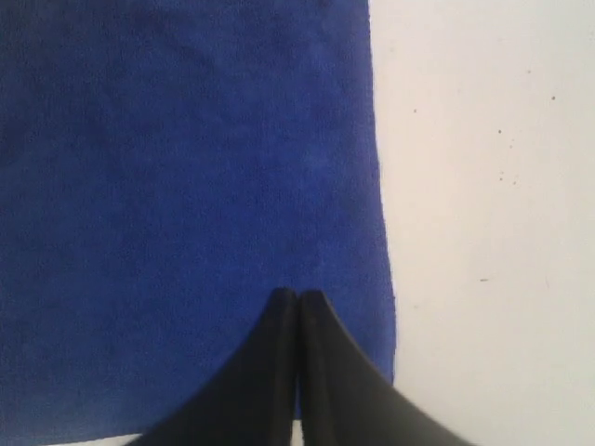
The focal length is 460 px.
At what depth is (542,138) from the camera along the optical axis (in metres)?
0.267

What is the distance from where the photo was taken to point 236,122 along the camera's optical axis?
24.9cm

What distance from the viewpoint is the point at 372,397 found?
0.071 meters

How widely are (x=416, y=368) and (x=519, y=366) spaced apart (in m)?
0.059

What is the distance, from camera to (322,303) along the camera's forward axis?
107 millimetres

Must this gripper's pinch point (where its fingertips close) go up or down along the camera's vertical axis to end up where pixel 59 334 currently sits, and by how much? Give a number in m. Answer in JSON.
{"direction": "down", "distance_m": 0.034}

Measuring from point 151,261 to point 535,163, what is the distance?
0.730 feet

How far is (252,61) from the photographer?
0.248 meters

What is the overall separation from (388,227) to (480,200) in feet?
0.182

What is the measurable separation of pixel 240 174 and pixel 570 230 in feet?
0.631

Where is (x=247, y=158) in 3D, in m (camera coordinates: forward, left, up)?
(0.250, 0.026, 0.025)

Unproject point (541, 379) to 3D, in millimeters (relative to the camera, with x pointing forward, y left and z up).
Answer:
(266, -141, -101)

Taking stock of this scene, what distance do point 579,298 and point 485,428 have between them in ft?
0.303

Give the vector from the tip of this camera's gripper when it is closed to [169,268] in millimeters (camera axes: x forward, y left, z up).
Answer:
(123, 67, -2)

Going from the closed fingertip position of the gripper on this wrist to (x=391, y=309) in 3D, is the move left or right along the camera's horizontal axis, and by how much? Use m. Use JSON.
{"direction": "right", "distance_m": 0.056}

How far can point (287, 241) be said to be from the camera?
25.1 cm

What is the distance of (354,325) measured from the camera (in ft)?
0.845

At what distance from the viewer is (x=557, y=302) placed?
10.51 inches

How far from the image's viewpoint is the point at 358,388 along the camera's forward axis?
74mm

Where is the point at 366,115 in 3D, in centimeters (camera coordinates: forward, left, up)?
(26.1, -4.0, 5.0)

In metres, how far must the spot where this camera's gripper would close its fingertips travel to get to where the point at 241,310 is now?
0.133

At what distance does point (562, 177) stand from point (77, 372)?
0.935 ft
